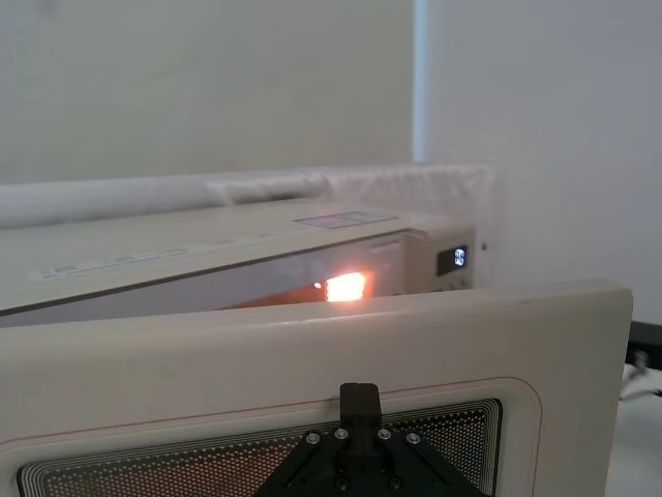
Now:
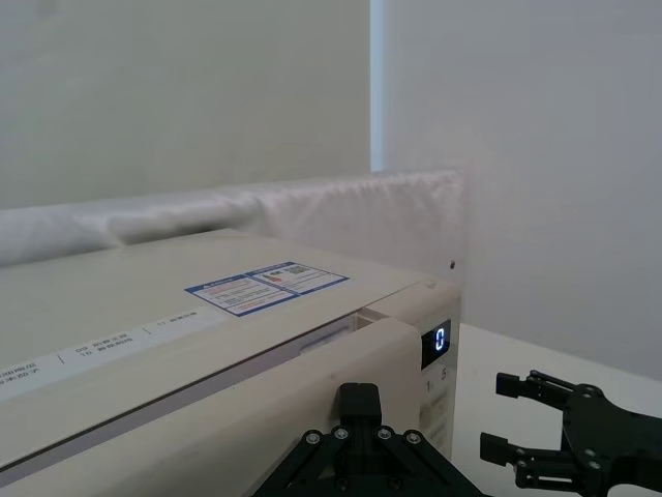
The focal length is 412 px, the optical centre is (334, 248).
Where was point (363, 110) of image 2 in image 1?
[408, 110]
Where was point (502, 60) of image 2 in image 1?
[531, 66]
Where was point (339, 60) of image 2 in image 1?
[388, 68]
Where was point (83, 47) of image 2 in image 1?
[201, 63]
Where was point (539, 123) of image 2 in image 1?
[564, 121]
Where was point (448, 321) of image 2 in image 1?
[465, 246]
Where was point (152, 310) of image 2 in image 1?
[277, 227]
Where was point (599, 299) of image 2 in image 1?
[617, 277]
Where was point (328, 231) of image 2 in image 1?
[377, 207]
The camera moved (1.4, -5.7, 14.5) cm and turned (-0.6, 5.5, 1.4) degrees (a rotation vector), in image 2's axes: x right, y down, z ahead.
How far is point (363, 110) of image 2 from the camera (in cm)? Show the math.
In image 1: (408, 110)
Lens distortion: small
With the camera's turn undone = (408, 110) rotated by (0.6, -5.5, -1.4) degrees = (365, 106)
Parallax in y = 106 - 110 = -4 px, too small to triangulate
Depth by eye ≈ 87.6 cm
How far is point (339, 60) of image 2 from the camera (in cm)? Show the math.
In image 1: (388, 68)
Lens distortion: small
With the camera's turn undone = (388, 68) rotated by (0.6, -5.5, -1.4) degrees = (344, 63)
Parallax in x = 344 - 339 = 5 px, too small to triangulate
Depth by eye ≈ 80.1 cm
